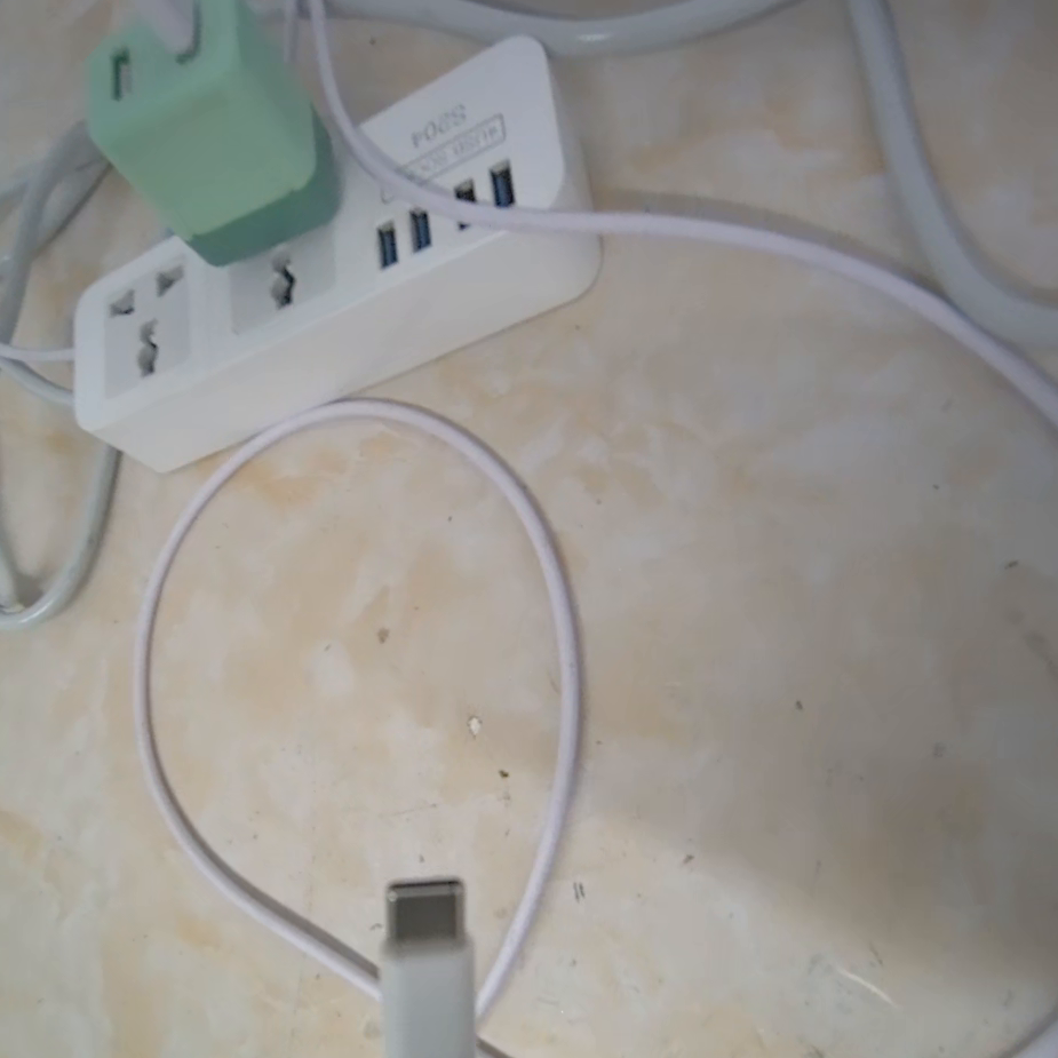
[INFO] gripper opening for the green charger at (206, 133): 4.4 centimetres
[INFO] estimated 3D distance, the white power strip at (336, 311) to the green charger at (206, 133): 4.4 centimetres
